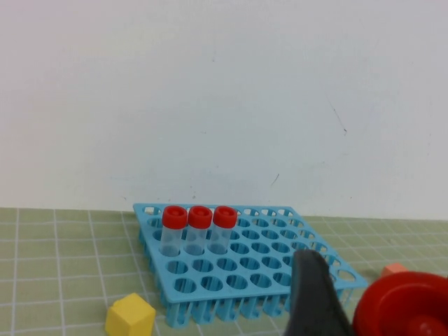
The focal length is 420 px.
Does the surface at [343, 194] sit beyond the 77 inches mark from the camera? nope
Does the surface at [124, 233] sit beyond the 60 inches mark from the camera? nope
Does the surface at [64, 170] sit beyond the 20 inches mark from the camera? yep
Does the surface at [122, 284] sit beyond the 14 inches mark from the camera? yep
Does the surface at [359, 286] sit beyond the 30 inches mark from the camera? nope
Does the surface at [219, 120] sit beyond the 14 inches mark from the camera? yep
